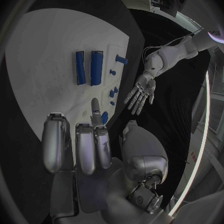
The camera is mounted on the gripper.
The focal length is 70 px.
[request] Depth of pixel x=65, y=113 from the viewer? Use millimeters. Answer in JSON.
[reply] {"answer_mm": 154}
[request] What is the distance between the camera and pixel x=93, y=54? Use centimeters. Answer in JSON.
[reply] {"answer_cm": 13.9}
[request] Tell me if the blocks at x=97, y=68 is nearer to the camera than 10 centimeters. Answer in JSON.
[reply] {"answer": false}
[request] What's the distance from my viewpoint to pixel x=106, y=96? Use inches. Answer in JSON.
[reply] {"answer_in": 12.5}
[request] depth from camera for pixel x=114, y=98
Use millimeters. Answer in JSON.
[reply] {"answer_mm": 420}
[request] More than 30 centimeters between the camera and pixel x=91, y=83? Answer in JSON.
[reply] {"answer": false}
